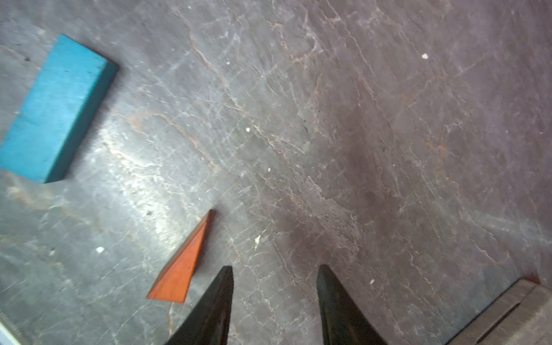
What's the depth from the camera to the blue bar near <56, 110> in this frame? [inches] That's 5.0 in.
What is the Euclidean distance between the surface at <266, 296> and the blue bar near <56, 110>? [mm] Estimated: 212 mm.
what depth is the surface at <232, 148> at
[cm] Roughly 16.9 cm.
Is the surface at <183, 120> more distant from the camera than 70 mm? Yes
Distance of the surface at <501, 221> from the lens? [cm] Somewhere near 25.1 cm.
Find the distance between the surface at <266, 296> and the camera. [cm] About 18.8 cm.
